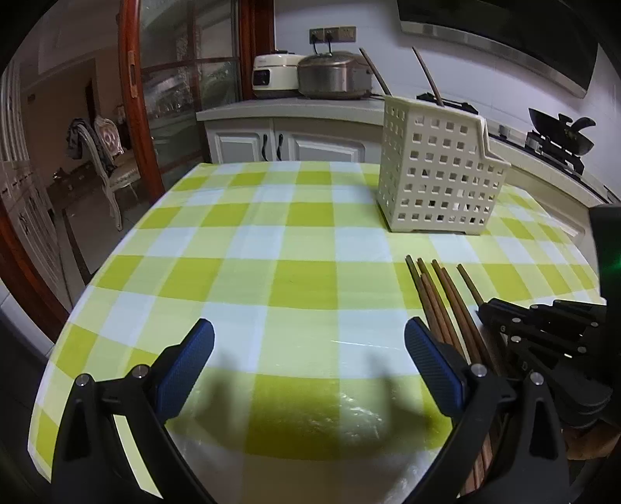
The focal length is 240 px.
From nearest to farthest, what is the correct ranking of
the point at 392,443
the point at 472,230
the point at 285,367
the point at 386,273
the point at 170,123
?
the point at 392,443
the point at 285,367
the point at 386,273
the point at 472,230
the point at 170,123

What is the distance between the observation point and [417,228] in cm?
26.1

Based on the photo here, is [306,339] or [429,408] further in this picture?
[306,339]

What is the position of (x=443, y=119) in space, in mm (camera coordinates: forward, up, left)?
(173, 128, -125)

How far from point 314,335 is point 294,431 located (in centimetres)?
7.3

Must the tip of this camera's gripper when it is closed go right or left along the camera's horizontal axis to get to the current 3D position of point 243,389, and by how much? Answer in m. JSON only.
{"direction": "left", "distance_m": 0.044}

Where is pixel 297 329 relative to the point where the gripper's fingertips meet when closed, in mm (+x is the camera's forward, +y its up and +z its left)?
(45, -21, 9)

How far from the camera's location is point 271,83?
84.5 centimetres

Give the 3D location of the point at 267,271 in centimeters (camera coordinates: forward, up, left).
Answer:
(22.4, -1.5, 4.0)

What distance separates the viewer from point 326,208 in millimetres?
309

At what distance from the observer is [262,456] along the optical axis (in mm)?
104

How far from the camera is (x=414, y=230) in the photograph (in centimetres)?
27.1

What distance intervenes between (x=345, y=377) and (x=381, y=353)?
0.106 feet

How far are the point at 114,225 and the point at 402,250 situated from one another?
2.50m

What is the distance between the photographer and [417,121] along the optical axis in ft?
0.59

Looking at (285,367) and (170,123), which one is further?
(170,123)

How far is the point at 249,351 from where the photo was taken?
0.529ft

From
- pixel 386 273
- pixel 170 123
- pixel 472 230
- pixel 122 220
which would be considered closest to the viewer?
pixel 386 273

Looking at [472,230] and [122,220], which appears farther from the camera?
[122,220]

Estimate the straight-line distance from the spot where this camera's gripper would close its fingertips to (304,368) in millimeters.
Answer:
48

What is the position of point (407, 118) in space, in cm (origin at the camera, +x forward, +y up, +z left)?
(17.9, 12.4, -8.9)

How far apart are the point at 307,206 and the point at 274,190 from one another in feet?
0.24

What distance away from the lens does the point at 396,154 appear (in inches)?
8.66

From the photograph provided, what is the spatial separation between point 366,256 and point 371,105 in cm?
60.3

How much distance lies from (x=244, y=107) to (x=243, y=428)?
0.87 m

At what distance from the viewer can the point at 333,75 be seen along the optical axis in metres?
0.68

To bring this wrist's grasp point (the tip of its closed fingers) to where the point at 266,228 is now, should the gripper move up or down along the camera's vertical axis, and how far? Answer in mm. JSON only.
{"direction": "up", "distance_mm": 66}
